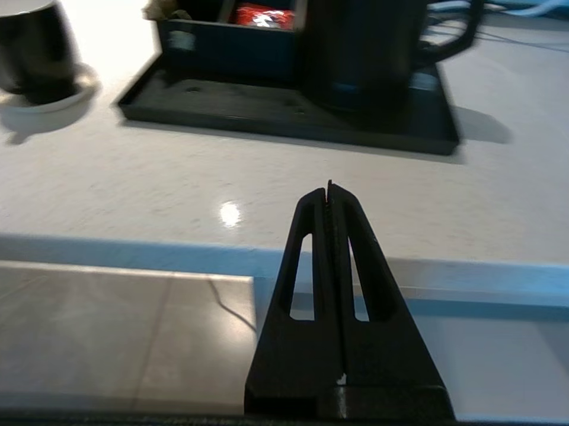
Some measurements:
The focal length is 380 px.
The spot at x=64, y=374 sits 103 cm from the camera.
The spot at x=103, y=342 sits 108 cm from the camera.
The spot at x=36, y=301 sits 116 cm from the camera.
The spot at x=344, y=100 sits 39 cm from the camera.
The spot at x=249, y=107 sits 39 cm from the camera.
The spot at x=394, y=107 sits 39 cm from the camera.
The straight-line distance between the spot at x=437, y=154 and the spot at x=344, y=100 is 11 cm.
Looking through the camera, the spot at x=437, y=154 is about 35 cm away.
